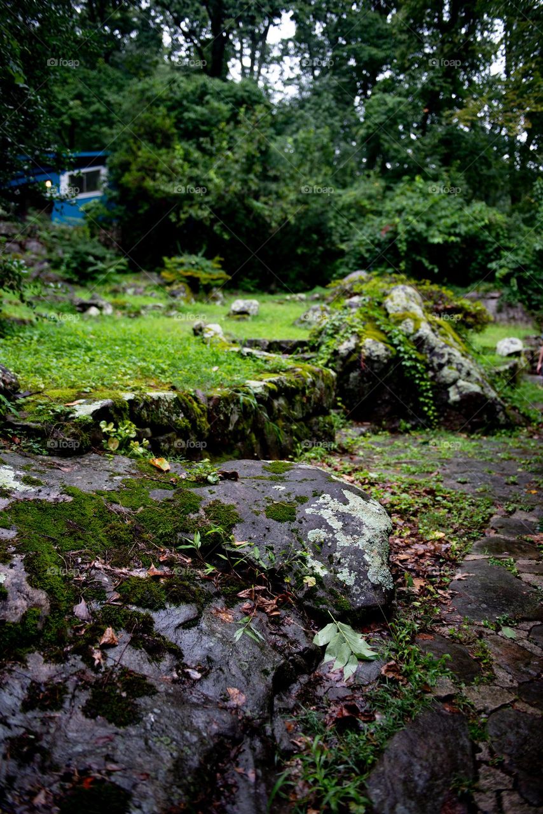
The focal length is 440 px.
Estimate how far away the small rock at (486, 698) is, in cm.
221.3
